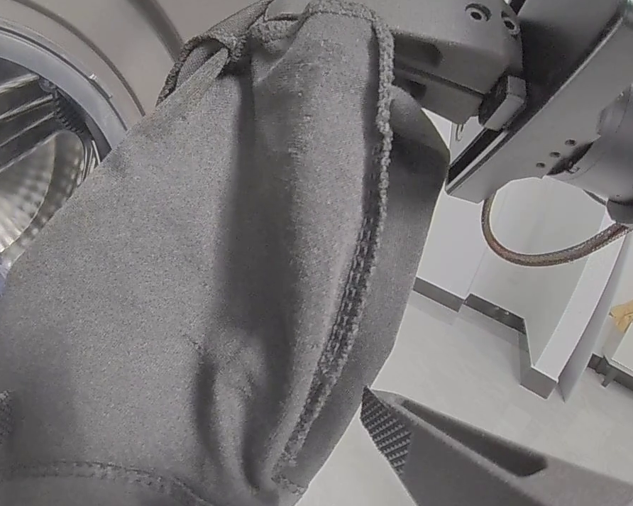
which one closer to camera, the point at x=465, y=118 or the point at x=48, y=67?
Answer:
point at x=465, y=118
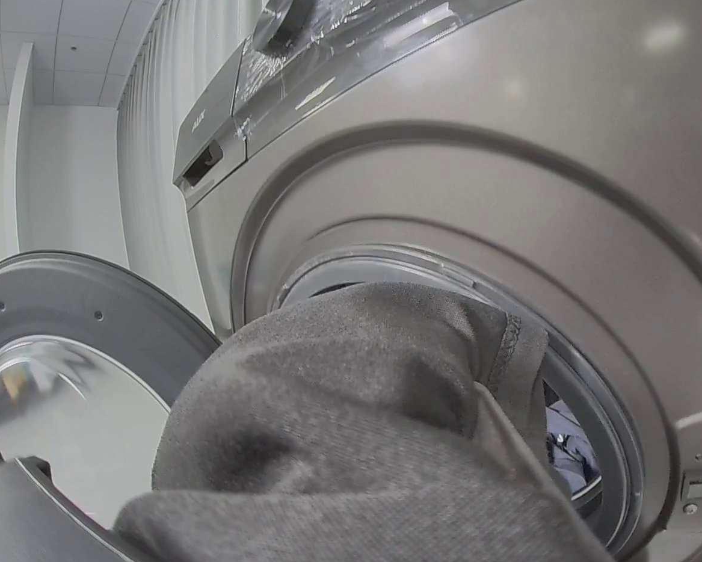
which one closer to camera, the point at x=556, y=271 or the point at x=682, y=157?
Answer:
point at x=682, y=157
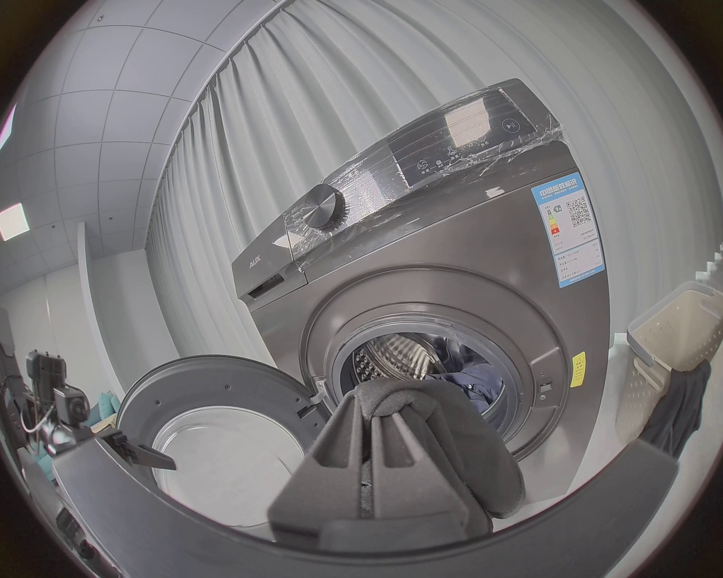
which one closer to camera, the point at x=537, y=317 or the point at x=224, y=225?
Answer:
point at x=537, y=317
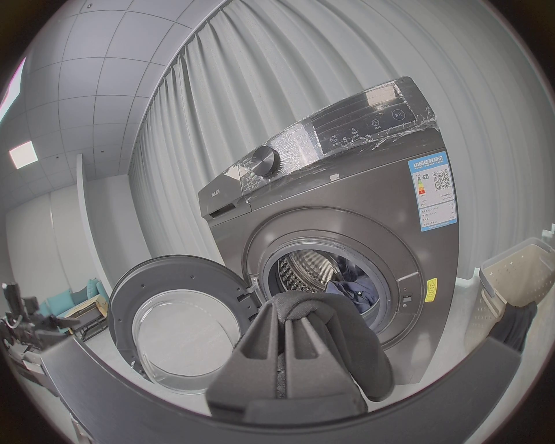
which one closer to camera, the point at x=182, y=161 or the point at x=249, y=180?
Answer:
point at x=249, y=180
